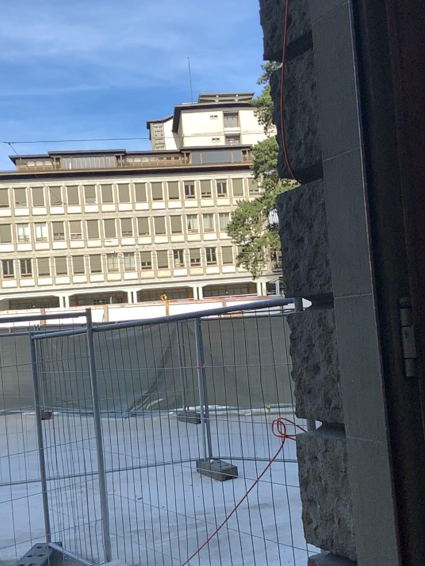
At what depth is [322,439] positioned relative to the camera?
2.60 metres

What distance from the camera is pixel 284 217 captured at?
109 inches

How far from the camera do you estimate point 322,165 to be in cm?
245

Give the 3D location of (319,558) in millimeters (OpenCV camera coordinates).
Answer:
(431, 1113, 2648)

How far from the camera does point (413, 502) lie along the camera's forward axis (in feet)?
6.19

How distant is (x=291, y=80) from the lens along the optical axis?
106 inches

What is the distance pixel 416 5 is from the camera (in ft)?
6.22

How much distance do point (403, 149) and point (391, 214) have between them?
19 centimetres

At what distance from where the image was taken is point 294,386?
8.76ft

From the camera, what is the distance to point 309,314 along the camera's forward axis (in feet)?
8.31

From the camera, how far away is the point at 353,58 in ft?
6.64

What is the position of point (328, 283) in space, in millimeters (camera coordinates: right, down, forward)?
(430, 2, 2450)

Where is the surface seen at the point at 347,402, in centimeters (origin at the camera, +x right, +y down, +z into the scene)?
(49, 44, 240)
